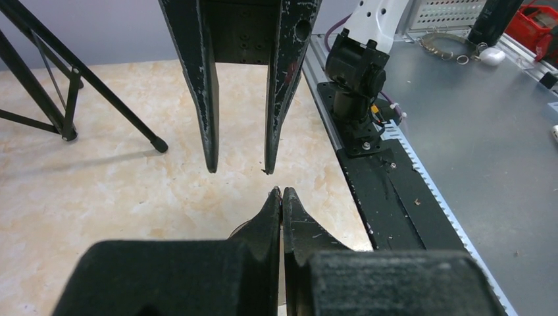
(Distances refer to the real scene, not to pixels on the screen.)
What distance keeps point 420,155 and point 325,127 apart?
0.553 ft

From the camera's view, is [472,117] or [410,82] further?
[410,82]

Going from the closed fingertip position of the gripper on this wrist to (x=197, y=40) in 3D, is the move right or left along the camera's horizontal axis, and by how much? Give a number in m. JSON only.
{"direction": "left", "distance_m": 0.040}

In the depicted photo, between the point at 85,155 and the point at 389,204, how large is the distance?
482 mm

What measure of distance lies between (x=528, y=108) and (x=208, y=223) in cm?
65.3

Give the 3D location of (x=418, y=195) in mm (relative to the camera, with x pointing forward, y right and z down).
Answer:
(421, 200, 55)

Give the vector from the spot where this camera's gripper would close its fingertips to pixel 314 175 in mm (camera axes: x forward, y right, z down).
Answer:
(297, 48, 8)

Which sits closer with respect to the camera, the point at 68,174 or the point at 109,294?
the point at 109,294

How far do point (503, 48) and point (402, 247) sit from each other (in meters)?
0.654

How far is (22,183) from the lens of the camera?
415 mm

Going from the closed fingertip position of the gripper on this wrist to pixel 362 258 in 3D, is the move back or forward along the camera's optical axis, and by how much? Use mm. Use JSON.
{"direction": "back", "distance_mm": 116}

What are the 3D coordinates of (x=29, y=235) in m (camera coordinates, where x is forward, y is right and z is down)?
(0.365, -0.330, 0.100)

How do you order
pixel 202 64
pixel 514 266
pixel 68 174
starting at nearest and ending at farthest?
pixel 202 64 < pixel 514 266 < pixel 68 174

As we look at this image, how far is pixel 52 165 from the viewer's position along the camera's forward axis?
0.438 meters

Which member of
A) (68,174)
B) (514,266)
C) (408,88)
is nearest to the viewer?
(514,266)

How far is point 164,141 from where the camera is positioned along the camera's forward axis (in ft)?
1.576

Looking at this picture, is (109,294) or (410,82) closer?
(109,294)

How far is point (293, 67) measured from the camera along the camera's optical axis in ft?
0.467

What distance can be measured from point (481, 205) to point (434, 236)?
0.345 feet

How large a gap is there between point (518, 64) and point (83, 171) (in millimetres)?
936

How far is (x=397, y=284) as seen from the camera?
0.031 m

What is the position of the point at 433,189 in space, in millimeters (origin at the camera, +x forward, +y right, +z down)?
(429, 228, 48)

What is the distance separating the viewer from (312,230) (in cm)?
9.1

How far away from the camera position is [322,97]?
562 mm

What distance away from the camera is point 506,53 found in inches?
27.62

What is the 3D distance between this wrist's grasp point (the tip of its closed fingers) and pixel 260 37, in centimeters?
9.3

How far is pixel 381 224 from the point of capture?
0.392m
